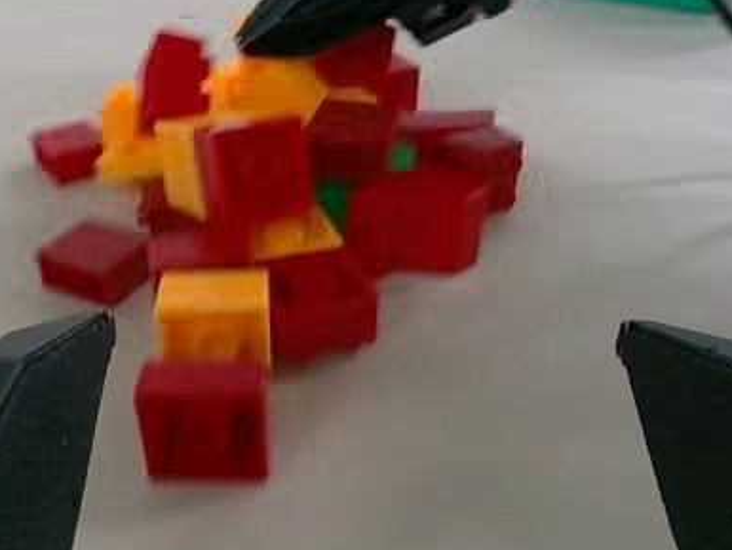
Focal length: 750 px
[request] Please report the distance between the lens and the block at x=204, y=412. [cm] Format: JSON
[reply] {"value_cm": 17.8}
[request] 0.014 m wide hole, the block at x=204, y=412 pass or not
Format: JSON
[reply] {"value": false}
